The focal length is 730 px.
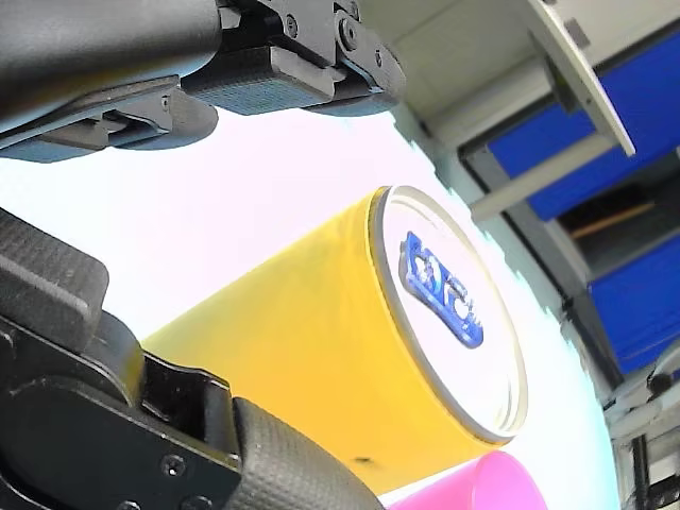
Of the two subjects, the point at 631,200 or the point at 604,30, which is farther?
the point at 631,200

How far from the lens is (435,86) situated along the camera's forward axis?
246.7 centimetres

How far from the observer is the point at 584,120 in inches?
96.14

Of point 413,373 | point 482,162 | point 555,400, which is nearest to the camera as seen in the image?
point 413,373

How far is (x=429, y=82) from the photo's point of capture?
2458 mm

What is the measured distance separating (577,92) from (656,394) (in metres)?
1.11

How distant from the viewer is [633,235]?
307.8 cm

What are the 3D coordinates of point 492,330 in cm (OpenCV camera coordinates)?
(4.8, 1.0, 16.7)

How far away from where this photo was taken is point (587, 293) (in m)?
3.07

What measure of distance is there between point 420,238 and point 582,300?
3.18 meters

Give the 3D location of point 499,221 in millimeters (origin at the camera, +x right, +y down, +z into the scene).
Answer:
(846, -278, 2816)

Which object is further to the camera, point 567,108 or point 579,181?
point 579,181

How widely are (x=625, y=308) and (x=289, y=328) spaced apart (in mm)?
3242

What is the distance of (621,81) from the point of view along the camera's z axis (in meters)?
2.30

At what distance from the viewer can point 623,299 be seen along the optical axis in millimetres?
3002

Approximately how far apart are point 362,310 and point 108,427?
0.187 feet

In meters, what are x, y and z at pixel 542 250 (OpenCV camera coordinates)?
(1.092, -0.174, 2.970)

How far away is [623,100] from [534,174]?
93.7 cm

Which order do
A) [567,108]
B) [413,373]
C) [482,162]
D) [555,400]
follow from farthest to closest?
[482,162] → [567,108] → [555,400] → [413,373]

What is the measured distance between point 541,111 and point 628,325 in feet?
3.88

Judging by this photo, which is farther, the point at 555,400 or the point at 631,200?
the point at 631,200

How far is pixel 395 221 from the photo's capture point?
151 mm

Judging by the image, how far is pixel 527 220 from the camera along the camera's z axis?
2.88 meters
